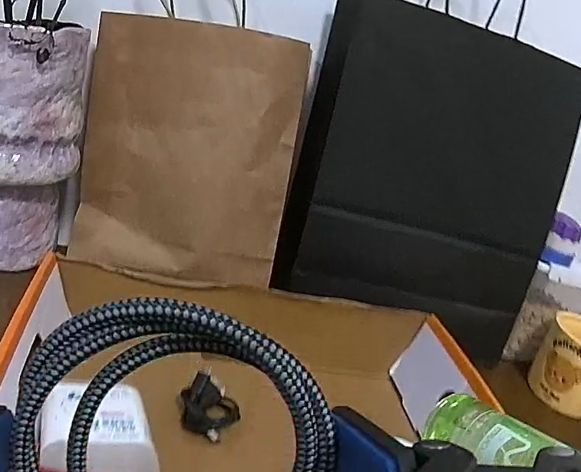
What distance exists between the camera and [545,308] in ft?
1.92

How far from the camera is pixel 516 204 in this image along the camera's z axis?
52.8 cm

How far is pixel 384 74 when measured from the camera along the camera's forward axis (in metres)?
0.48

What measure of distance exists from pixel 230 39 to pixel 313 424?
1.446 ft

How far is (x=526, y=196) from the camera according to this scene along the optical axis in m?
0.53

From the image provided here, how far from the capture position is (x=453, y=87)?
491 mm

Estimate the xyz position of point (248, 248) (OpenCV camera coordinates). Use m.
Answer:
(-0.041, 0.012, 0.554)

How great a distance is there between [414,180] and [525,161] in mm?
116

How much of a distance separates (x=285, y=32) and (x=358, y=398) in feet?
1.17

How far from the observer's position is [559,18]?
0.58m

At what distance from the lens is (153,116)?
0.52 m

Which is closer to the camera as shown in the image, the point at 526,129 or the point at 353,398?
the point at 353,398

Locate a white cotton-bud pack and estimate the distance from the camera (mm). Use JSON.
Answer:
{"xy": [114, 422], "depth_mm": 294}

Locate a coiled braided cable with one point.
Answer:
[298,376]

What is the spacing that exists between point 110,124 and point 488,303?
0.41 metres

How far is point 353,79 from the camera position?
480 mm

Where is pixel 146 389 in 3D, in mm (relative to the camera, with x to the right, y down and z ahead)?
(-104, 112, 400)

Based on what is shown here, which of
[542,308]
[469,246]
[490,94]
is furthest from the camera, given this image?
[542,308]

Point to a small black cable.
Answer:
(210,403)

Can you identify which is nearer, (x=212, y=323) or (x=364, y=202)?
(x=212, y=323)
